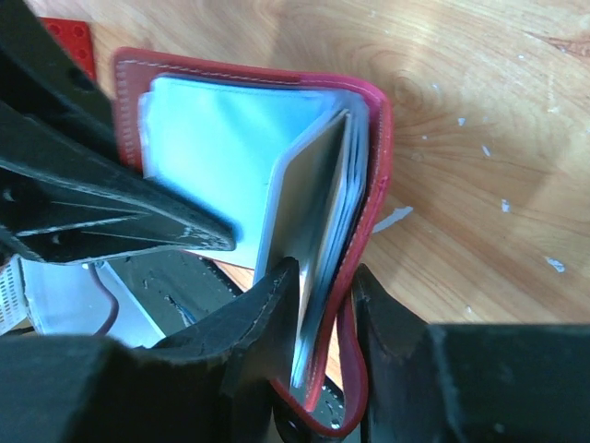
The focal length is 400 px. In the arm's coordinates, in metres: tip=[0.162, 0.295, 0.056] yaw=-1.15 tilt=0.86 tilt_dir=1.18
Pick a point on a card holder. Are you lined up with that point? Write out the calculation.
Card holder: at (143, 65)
Spot straight below the gripper: (323, 267)
Gap right in the image ~ -0.038 m
Gap up in the image ~ 0.072 m
Image right, in the arm's axes = (cos(yaw), sin(yaw)) = (cos(-1.15), sin(-1.15)) = (0.408, -0.913)
Image up, in the arm's axes = (-sin(yaw), cos(yaw)) = (0.913, 0.408)
Move = gap right * image right + gap up * image up = -0.038 * (0.408, -0.913) + 0.072 * (0.913, 0.408) = (0.050, 0.064) m
New position = tip + move = (0.162, 0.295) + (0.050, 0.064) = (0.212, 0.359) m
Distance to move = sqrt(0.050**2 + 0.064**2) = 0.081 m
Lined up (within 0.02 m)? 0.081 >= 0.02, so no
